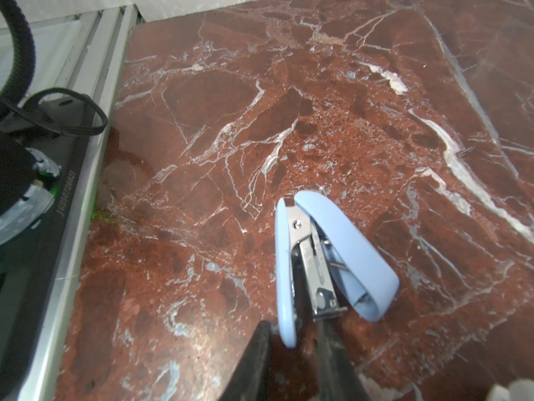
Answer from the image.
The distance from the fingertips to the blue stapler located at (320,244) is 3.6cm.
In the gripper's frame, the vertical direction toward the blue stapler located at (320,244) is up.
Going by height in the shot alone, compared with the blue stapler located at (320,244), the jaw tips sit lower.
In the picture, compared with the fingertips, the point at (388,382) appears lower.
